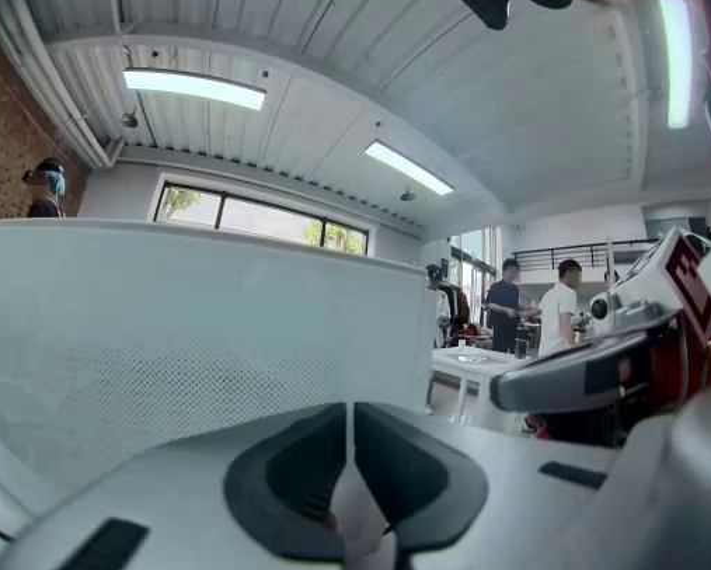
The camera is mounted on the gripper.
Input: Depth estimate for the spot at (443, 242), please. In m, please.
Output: 4.974m.
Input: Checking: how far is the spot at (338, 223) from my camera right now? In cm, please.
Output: Close to 364.8cm.
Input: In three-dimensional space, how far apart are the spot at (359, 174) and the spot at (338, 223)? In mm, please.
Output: They're about 1041mm apart.
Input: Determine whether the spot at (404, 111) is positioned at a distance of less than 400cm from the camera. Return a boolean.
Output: True
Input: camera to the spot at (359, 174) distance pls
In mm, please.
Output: It's about 2781mm away.
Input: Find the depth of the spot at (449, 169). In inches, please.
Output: That's 95.9in.
